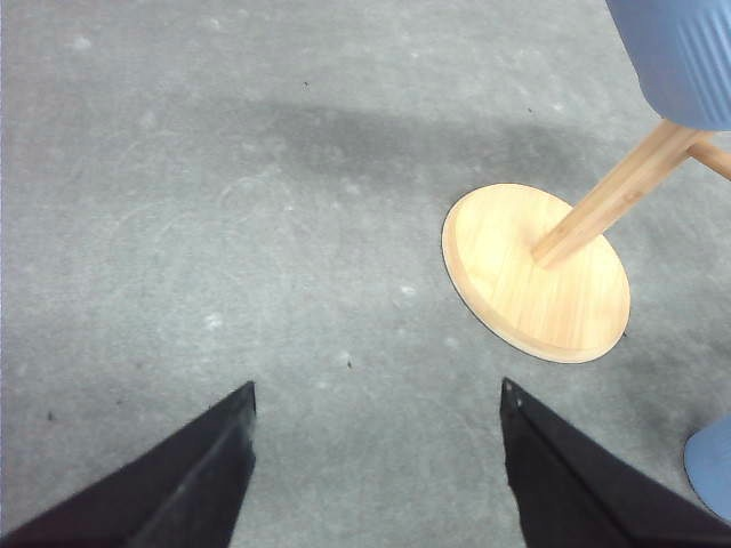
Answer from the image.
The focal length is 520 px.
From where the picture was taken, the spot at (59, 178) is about 12.1 inches away.
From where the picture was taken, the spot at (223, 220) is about 12.9 inches away.
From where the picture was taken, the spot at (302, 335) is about 12.0 inches away.
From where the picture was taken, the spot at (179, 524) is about 2.9 inches away.
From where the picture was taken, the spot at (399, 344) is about 12.7 inches away.
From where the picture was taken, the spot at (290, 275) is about 12.8 inches away.
